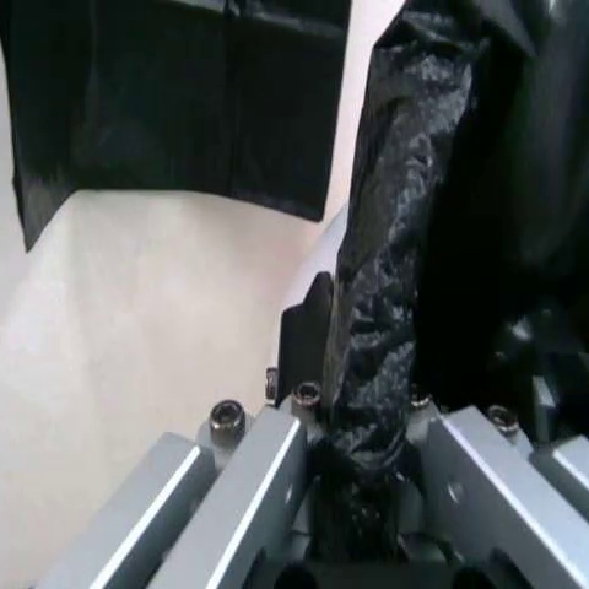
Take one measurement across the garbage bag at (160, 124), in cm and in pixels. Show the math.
Real size: about 21.9 cm
Opposite edges: (12, 124), (334, 124)
Size in pixels = 334 - 12 = 322 px
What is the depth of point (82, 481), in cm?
44.2
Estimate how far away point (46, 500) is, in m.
0.43
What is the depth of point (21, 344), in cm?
36.4
